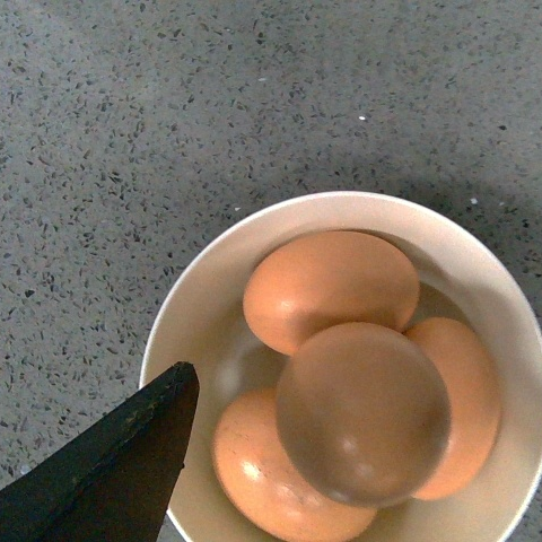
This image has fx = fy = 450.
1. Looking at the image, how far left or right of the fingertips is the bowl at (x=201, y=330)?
The TCP must translate sideways to align with the bowl at (x=201, y=330), by 0.050 m to the left.
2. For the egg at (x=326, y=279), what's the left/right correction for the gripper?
For the fingers to line up with the egg at (x=326, y=279), the hand should shift 0.011 m to the left.
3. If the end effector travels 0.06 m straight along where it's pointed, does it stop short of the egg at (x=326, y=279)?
No.
